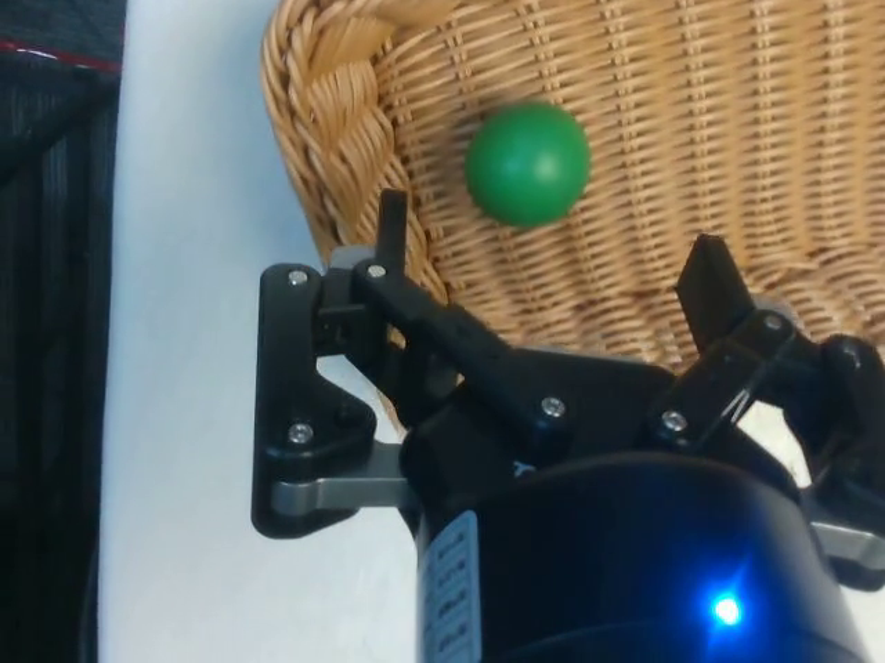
I'm about to grab the ball. How wide is it? I need it in inches.

About 1.6 in.

How far into the scene is the ball, counting from the camera? I need it in inches.

Roughly 10.2 in.

